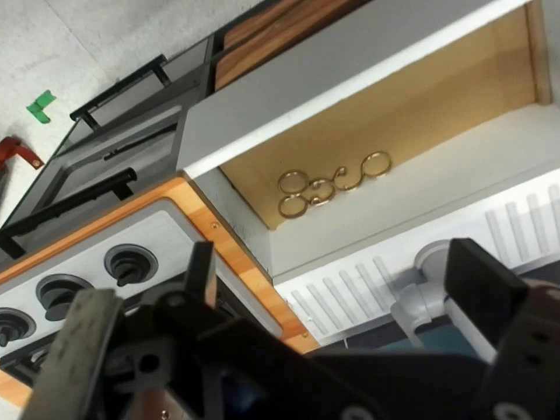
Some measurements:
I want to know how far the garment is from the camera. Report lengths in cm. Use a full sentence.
I can't find the garment in this picture.

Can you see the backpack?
no

